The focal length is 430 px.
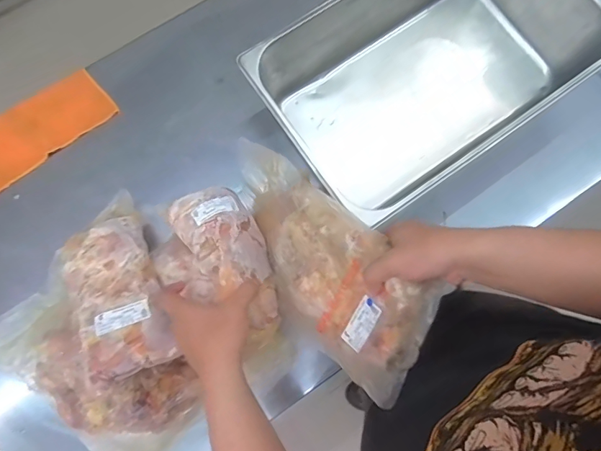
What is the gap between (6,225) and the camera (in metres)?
0.75

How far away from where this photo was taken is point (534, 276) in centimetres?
39.5

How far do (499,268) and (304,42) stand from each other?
18.94 inches

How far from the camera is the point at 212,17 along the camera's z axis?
31.36 inches

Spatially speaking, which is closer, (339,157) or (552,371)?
(552,371)

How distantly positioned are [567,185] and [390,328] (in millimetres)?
497

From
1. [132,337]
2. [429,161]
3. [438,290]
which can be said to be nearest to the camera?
[438,290]

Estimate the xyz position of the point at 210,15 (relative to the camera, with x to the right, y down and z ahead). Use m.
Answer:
(-0.162, -0.381, 0.795)

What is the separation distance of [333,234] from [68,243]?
40.2 centimetres

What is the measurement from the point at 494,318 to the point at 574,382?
11.91 inches

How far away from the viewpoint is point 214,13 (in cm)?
79.7

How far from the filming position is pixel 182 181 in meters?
0.79

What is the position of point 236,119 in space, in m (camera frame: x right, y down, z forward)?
(-0.120, -0.200, 0.828)

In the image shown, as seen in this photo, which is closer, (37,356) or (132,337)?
(132,337)

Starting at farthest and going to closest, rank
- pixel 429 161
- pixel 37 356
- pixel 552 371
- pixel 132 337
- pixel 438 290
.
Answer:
1. pixel 429 161
2. pixel 37 356
3. pixel 132 337
4. pixel 438 290
5. pixel 552 371

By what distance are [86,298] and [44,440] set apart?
258mm

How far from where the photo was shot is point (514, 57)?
80.3 cm

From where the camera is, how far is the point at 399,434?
0.60 metres

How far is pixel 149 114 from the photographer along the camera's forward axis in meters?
0.77

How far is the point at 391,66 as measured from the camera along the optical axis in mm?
817

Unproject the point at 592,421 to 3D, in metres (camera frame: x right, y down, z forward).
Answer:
(0.173, 0.117, 0.250)

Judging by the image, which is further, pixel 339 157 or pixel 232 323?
pixel 339 157

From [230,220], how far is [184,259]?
0.11 m
